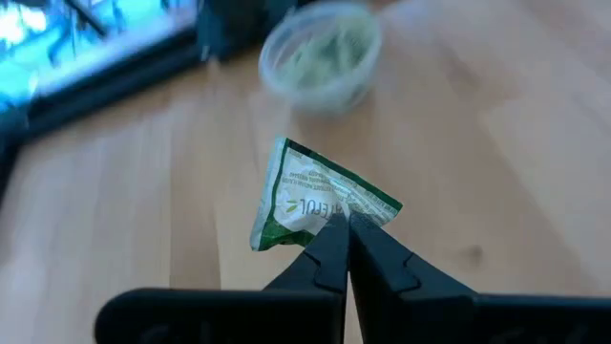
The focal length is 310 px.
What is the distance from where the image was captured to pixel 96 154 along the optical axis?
0.36 meters

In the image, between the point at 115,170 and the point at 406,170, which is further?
the point at 115,170

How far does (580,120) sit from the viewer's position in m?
0.22

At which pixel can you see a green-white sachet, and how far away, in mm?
(315, 200), 117 mm

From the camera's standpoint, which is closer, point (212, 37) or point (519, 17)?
point (519, 17)

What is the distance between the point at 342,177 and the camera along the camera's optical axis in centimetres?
12.1

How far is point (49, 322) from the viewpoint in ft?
0.89

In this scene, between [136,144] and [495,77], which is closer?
[495,77]

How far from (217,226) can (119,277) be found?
0.10 metres

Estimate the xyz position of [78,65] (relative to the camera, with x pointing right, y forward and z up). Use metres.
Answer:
(-0.328, 0.436, 0.157)

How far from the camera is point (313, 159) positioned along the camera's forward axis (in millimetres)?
122

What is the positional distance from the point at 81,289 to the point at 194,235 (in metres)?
0.12

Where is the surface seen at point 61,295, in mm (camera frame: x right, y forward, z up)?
(-227, 281, -111)

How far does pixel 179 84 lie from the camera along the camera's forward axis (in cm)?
38.1

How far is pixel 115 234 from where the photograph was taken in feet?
0.97

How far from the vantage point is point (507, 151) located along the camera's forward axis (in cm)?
22.8

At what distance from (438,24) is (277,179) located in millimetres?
279

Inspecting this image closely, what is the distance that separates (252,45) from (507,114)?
11.11 inches
